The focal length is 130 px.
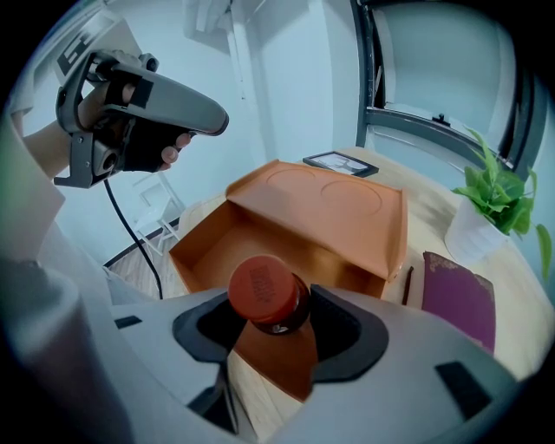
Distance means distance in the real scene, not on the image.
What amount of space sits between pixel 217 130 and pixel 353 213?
6.24 inches

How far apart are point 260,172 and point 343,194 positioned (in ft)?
0.512

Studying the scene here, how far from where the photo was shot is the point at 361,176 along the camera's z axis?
314 mm

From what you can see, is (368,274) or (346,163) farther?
(346,163)

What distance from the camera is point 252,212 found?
6.98 inches

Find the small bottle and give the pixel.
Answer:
[263,290]

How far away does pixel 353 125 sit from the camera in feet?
2.108

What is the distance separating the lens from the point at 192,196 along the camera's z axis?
1444 mm

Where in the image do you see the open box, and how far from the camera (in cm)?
(295, 234), 14.2 cm

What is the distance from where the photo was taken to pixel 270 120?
1092 mm

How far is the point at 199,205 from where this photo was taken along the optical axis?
33.7cm

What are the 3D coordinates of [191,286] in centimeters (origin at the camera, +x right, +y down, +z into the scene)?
(-9.8, 7.3, 12.2)

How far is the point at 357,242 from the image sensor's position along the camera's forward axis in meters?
0.112

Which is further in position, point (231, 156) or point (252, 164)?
point (252, 164)

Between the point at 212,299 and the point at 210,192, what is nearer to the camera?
the point at 212,299

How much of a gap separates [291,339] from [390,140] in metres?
1.040

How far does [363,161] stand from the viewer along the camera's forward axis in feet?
1.224

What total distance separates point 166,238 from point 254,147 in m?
1.503

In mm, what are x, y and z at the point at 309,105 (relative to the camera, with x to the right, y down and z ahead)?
(183, -706, 636)
